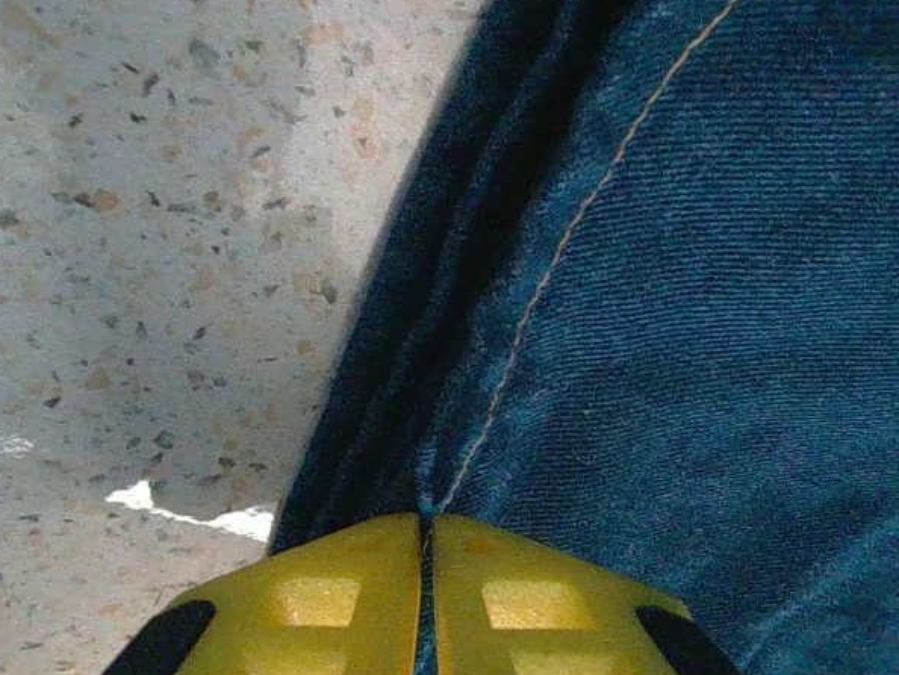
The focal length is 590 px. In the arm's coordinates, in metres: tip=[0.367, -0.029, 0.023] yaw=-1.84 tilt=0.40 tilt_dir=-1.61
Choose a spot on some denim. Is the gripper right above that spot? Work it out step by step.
Denim: at (621, 354)
Going straight down, the gripper lands at: (400, 504)
Error right in the image: about 0.039 m
Error up in the image: about 0.024 m
Image right, in the arm's axes = (cos(yaw), sin(yaw)) = (cos(-1.84), sin(-1.84)) = (-0.266, -0.964)
Image up, in the arm's axes = (-sin(yaw), cos(yaw)) = (0.964, -0.266)
Move = error right * image right + error up * image up = 0.039 * (-0.266, -0.964) + 0.024 * (0.964, -0.266) = (0.013, -0.044) m
New position = tip + move = (0.367, -0.029) + (0.013, -0.044) = (0.380, -0.073) m
Length of the move = sqrt(0.013^2 + (-0.044)^2) = 0.046 m
Lined up (within 0.02 m)? 0.046 >= 0.02, so no
